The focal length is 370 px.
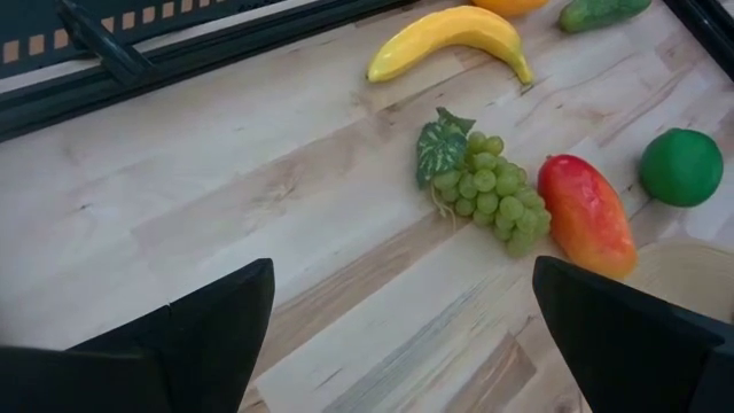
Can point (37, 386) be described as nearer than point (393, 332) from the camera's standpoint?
Yes

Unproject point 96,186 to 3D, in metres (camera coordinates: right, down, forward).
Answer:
(-0.191, -0.017, 0.257)

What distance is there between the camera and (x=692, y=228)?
41.8cm

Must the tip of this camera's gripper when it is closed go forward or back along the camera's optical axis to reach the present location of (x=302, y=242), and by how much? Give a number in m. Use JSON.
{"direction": "forward", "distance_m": 0.177}

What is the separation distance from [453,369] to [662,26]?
0.594 meters

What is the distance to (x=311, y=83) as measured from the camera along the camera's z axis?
13.16 inches

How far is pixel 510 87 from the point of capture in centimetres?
40.6

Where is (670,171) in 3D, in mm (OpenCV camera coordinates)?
(313, -41, 383)

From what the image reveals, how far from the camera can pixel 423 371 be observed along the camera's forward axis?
28.1 cm

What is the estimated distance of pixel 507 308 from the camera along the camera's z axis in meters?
0.319

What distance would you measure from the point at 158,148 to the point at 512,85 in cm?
35.4

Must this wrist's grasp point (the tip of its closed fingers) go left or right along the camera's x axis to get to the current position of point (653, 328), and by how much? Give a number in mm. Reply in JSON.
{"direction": "right", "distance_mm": 41}

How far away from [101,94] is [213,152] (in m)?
0.085

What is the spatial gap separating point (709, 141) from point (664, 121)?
0.101m

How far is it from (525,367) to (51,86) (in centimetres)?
41.2

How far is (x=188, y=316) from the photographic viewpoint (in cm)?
7.0

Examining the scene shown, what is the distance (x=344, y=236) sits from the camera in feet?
0.976

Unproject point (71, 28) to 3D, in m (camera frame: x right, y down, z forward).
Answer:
(-0.212, -0.130, 0.261)

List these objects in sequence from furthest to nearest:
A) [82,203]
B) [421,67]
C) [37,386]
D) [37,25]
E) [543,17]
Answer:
1. [543,17]
2. [421,67]
3. [37,25]
4. [82,203]
5. [37,386]

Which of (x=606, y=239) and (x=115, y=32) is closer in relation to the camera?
(x=115, y=32)

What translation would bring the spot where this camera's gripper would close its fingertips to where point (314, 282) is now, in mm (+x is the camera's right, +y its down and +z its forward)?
(-52, 35, 170)

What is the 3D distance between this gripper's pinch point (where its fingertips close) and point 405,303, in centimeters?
19.3

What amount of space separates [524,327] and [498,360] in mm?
39

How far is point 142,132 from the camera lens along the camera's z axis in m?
0.278

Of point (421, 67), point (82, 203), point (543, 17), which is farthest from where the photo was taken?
point (543, 17)

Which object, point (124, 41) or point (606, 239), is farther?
point (606, 239)

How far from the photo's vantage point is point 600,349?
0.262 feet
